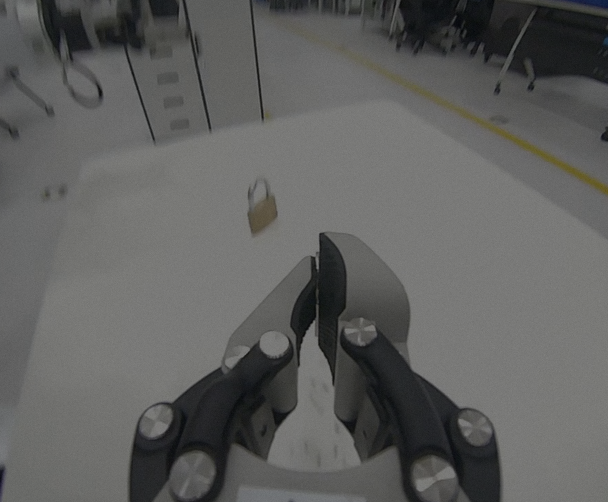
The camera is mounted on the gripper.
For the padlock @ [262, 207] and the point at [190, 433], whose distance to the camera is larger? padlock @ [262, 207]
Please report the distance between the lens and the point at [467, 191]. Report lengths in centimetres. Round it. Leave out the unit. 43
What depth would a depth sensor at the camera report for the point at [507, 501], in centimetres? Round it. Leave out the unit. 18
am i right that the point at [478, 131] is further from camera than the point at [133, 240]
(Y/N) Y
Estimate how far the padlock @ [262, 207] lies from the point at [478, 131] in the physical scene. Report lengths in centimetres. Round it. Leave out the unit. 256
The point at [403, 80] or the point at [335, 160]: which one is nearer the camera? point at [335, 160]
